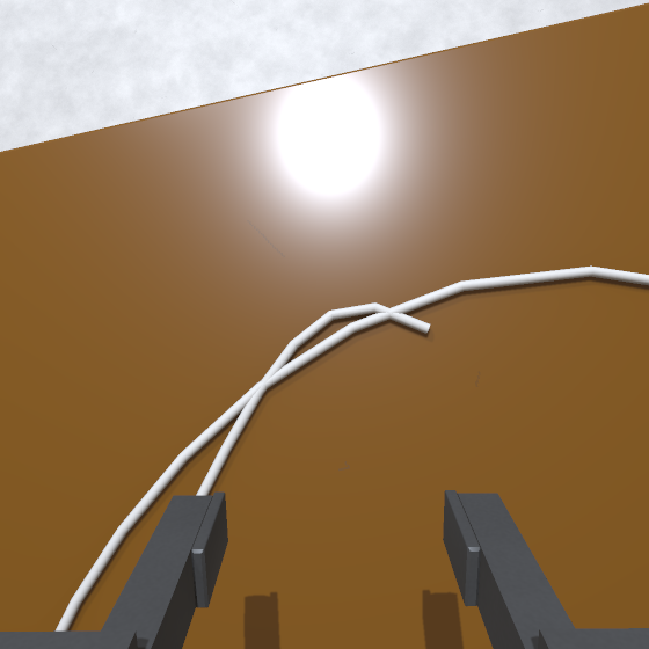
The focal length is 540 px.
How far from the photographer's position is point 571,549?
0.563 feet

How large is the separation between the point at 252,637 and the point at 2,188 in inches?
7.13

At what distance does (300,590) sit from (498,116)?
17.7 centimetres

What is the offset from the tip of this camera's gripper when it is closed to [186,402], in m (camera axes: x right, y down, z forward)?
(-0.050, -0.013, 0.072)

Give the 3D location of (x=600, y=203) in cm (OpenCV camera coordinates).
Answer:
(9.7, -4.2, 18.8)

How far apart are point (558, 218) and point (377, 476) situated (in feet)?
0.358

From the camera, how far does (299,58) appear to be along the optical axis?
1.061 metres

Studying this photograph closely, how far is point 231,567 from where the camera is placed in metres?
0.176

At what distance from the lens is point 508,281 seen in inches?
7.16

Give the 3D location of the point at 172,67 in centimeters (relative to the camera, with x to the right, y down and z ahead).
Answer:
(-30.4, -51.2, 107.1)

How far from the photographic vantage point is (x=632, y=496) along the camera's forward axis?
0.568 feet

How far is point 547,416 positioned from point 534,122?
10.5cm

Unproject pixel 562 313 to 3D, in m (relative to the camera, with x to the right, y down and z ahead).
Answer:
(0.081, -0.004, 0.183)

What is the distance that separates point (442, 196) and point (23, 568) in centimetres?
19.1

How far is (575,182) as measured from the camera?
0.622ft

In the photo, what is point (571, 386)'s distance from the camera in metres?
0.179

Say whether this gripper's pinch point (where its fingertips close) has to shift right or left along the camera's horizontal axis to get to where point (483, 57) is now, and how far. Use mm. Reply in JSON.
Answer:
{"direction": "right", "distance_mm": 57}

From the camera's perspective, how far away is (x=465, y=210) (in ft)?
0.623

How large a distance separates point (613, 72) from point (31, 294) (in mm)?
225

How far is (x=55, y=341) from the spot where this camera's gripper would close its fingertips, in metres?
0.129

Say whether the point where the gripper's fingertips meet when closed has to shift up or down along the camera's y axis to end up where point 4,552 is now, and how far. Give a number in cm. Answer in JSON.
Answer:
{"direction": "down", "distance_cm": 3.6}

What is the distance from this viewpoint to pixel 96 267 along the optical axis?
193 millimetres
